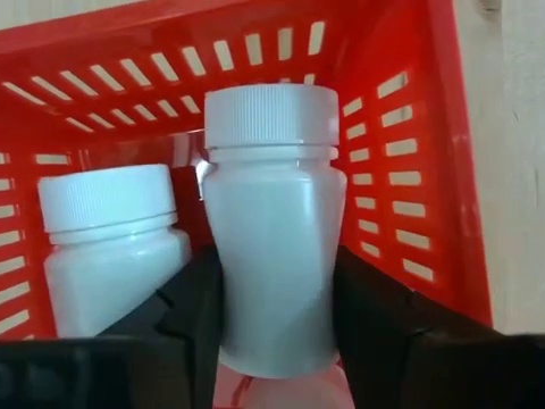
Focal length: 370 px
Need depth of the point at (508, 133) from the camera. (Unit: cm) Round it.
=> 12
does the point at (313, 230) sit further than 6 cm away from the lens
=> Yes
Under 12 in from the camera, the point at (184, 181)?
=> Yes
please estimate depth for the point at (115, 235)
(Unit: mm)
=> 89
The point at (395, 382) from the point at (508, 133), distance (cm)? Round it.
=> 10
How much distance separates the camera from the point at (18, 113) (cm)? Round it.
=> 10
